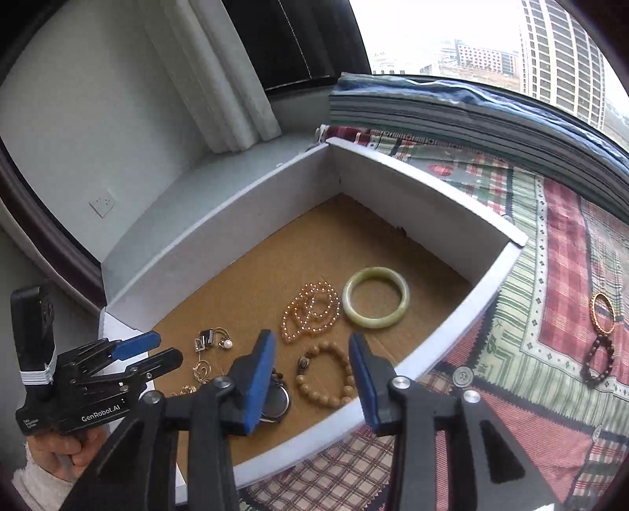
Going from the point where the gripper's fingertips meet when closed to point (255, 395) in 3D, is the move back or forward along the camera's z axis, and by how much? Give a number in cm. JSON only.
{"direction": "back", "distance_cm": 4.9}

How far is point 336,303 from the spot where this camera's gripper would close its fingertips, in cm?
15.6

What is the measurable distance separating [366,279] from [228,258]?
8.74 inches

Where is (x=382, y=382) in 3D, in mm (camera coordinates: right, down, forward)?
(27, 41, 81)

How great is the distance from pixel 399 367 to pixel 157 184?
3.328ft

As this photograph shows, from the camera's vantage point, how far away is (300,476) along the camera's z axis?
17.7cm

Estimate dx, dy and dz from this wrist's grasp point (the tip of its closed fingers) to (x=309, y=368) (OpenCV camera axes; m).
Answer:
(-0.003, 0.070, 0.123)

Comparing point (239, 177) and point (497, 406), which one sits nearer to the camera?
point (497, 406)

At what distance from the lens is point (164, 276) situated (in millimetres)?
325

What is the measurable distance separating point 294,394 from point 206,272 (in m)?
0.240

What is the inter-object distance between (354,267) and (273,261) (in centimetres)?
12.4

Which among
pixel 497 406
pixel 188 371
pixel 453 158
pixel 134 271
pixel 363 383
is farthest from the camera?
pixel 134 271

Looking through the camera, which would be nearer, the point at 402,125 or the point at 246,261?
the point at 246,261

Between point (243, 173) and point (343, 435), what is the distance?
646 mm

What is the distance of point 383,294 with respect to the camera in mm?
277

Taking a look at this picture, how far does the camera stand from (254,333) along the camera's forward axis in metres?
0.299

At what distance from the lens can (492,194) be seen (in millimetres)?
303

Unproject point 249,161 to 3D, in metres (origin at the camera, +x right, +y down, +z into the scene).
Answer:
(-0.185, -0.331, 0.653)

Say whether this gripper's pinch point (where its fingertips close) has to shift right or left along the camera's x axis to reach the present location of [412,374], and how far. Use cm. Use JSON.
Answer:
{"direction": "right", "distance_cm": 6.4}

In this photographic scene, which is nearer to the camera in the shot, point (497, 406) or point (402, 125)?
point (497, 406)

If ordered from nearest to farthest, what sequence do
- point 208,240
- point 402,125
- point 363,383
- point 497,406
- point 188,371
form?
1. point 363,383
2. point 497,406
3. point 188,371
4. point 208,240
5. point 402,125

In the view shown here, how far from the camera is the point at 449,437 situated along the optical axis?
6.1 centimetres

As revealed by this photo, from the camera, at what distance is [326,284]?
0.995ft

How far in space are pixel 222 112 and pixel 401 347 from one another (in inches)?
31.30

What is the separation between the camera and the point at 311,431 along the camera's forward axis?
131mm

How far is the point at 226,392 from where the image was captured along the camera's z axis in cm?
7.5

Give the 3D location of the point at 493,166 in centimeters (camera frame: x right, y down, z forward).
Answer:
(34.9, -20.1, 32.9)
